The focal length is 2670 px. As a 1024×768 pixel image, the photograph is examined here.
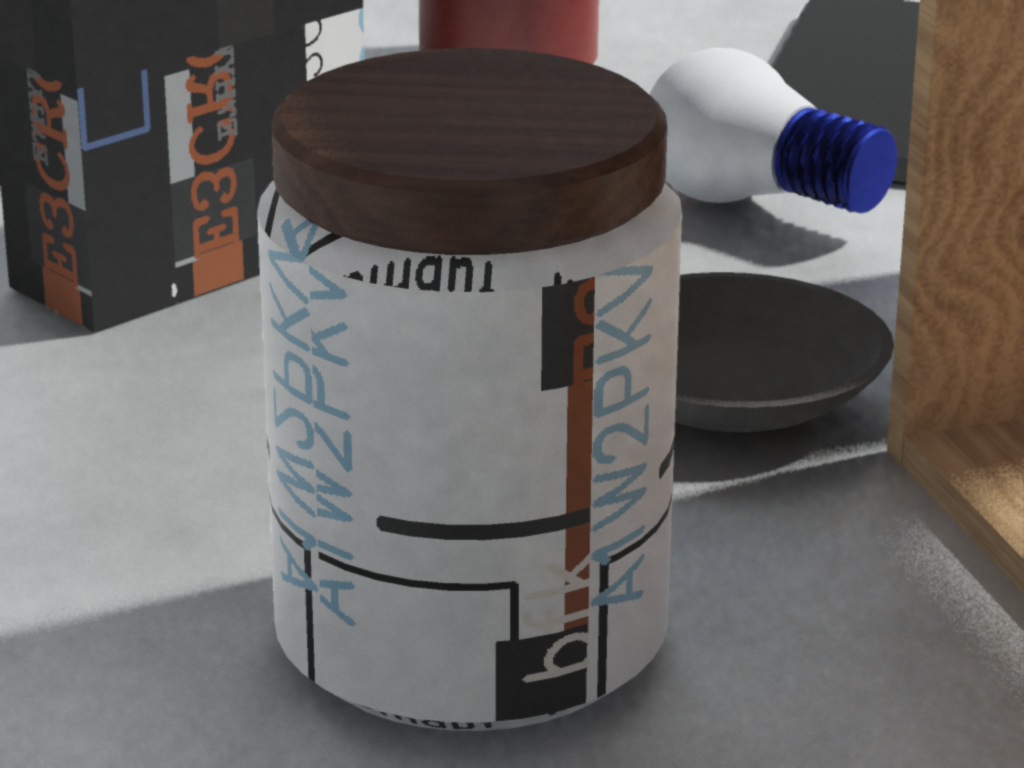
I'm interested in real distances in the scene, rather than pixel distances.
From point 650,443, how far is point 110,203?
223 mm

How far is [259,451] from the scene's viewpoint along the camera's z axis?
650 mm

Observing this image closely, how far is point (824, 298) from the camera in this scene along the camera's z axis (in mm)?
692

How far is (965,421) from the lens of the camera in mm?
644

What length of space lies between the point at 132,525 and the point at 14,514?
28 mm

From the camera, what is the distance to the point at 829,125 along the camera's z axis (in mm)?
755

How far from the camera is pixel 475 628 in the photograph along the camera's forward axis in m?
0.523

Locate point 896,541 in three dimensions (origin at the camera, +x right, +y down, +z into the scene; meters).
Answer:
(0.088, 0.036, 0.611)

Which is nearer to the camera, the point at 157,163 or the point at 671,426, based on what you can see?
the point at 671,426

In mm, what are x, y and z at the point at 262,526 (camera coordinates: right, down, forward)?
(-58, 33, 616)

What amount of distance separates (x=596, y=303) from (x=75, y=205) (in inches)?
9.31

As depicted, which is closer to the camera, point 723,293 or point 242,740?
point 242,740

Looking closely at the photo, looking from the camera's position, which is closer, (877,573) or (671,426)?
(671,426)

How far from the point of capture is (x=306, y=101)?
52.4 cm

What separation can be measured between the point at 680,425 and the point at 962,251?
3.36 inches

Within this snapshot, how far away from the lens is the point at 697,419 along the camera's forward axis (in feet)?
2.108

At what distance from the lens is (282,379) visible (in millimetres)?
523
